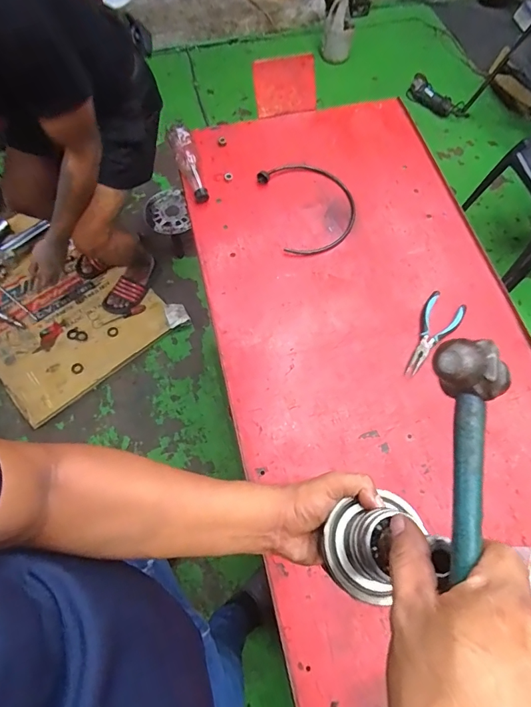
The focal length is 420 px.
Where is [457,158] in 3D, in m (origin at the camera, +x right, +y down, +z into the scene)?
(0.863, -0.879, 1.857)

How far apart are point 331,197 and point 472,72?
1835mm

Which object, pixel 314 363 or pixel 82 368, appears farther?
pixel 82 368

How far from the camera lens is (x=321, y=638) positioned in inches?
25.03

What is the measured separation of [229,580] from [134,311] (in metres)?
0.925

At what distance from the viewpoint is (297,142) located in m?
0.965

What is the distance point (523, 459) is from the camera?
0.740m

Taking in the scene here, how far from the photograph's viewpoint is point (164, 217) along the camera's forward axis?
1538mm

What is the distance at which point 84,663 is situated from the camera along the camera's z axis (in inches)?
10.30

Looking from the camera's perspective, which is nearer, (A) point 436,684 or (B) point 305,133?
(A) point 436,684

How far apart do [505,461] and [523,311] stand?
1.069m

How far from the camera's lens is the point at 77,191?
0.987 metres

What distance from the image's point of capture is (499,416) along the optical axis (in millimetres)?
761

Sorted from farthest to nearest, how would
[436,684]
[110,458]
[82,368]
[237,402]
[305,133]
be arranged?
[82,368]
[305,133]
[237,402]
[110,458]
[436,684]

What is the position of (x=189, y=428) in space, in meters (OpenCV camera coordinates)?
(-0.249, 0.245, 1.388)

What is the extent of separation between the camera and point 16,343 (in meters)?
1.475

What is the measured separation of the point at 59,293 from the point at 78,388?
1.266 feet

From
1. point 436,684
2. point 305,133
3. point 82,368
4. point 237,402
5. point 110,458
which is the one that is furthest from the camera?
point 82,368

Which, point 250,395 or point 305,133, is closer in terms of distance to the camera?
point 250,395

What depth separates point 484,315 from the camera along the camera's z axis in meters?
0.814

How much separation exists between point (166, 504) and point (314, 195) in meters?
0.757

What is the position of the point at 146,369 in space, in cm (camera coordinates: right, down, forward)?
(-41.6, 5.3, 147.4)

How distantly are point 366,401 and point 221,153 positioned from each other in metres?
0.653
